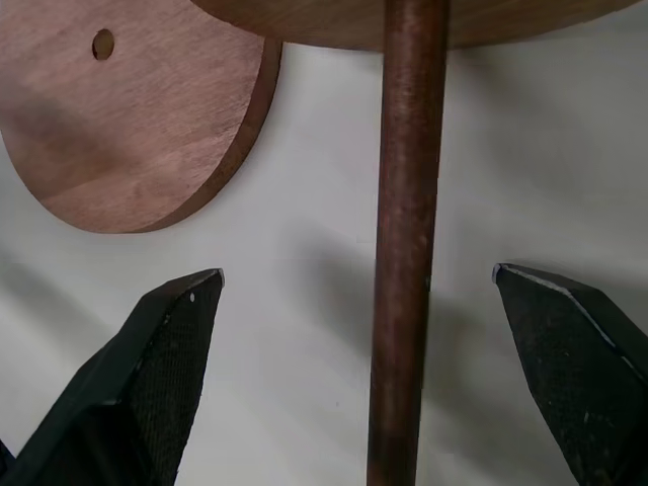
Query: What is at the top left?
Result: It's a round, flat wooden disc with a small hole in it.
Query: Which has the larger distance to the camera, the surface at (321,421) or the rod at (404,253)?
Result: surface at (321,421)
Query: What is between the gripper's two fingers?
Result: A dark brown rod is between the two fingers.
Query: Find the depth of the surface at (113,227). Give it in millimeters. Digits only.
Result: 165
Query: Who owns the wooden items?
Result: The photo doesn't show who owns them, so I can't tell.
